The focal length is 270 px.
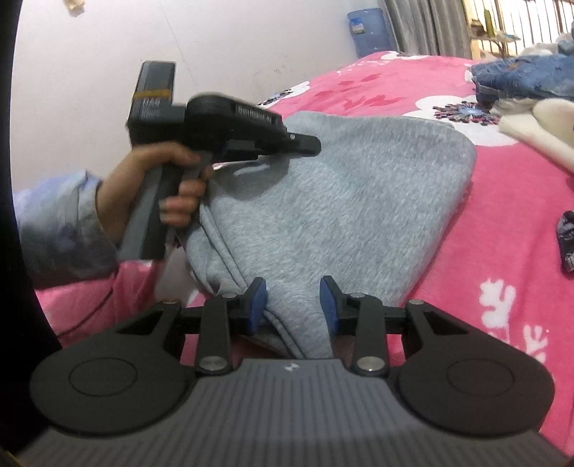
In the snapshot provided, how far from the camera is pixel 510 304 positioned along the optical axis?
12.5 centimetres

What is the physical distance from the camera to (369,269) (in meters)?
0.146

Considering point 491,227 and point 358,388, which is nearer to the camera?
point 358,388

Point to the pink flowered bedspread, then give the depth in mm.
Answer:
(484, 215), 184 mm

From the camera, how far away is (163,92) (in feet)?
0.508

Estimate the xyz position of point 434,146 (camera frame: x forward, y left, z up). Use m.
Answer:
(0.174, -0.107, 0.071)

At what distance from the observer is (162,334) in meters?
0.070

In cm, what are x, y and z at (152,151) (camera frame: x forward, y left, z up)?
(16.6, 10.1, 6.4)

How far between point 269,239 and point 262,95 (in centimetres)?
147.0

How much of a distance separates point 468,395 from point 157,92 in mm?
223

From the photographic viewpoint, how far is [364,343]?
0.226 feet

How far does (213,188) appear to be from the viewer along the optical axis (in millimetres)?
221

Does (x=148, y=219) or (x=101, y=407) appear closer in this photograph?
(x=101, y=407)

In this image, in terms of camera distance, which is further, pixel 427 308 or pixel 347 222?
pixel 347 222

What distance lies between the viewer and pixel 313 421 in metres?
0.043

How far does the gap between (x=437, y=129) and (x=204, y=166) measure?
7.42 inches

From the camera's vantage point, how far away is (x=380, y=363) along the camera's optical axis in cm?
5.9

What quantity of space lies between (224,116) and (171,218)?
86 millimetres

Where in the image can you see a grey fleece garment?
[358, 200]

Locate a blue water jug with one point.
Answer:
(369, 30)
